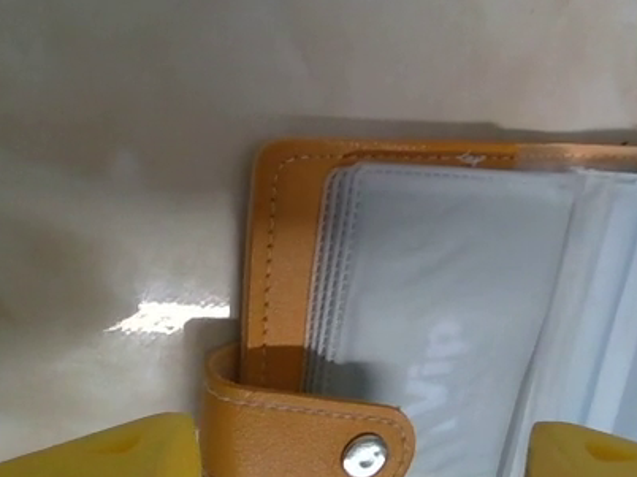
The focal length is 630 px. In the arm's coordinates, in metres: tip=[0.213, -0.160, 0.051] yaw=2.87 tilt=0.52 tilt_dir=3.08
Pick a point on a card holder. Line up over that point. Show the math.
Card holder: at (328, 198)
Going straight down, the gripper lands at: (279, 346)
Offset right in the picture ≈ 0.011 m
Offset up in the picture ≈ 0.029 m
Picture right, in the arm's axes = (cos(yaw), sin(yaw)) = (cos(2.87), sin(2.87)) = (-0.963, 0.268)
Picture up, in the arm's axes = (-sin(yaw), cos(yaw)) = (-0.268, -0.963)
Move = offset right * picture right + offset up * picture up = 0.011 * (-0.963, 0.268) + 0.029 * (-0.268, -0.963) = (-0.018, -0.025) m
New position = tip + move = (0.213, -0.160) + (-0.018, -0.025) = (0.195, -0.185) m
Length of the move = sqrt((-0.018)^2 + (-0.025)^2) = 0.031 m
Lined up before the move (within 0.02 m)? 0.031 >= 0.02, so no
